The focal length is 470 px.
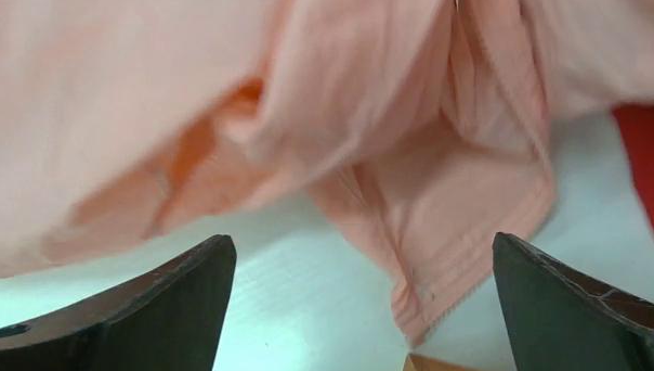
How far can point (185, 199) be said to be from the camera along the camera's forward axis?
0.630 ft

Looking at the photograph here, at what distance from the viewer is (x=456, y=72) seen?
19.9 cm

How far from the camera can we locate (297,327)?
0.771 feet

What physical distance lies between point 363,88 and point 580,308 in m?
0.100

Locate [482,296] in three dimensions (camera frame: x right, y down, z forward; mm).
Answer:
(79, 56, 231)

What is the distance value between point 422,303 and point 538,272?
13.3cm

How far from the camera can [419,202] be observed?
23.6 centimetres

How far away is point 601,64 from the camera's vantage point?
14.5 centimetres

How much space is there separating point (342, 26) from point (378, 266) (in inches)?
5.08

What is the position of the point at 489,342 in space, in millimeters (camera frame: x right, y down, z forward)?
(82, 79, 227)

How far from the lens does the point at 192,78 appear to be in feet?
0.507

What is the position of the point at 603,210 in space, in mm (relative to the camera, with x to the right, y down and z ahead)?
(145, 13, 233)

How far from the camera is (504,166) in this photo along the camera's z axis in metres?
0.233

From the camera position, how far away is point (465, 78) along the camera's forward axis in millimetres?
198

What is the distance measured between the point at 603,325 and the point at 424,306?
6.33 inches

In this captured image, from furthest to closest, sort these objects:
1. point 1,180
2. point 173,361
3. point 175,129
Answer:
point 1,180 → point 175,129 → point 173,361

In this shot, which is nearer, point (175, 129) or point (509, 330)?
point (509, 330)

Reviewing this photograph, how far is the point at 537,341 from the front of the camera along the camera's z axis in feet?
0.340

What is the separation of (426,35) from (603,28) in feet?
0.182

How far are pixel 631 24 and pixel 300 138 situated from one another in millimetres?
111

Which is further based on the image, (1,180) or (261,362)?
(261,362)

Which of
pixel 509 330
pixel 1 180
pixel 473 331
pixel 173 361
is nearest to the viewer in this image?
pixel 173 361

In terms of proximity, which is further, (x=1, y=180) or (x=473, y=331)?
(x=473, y=331)
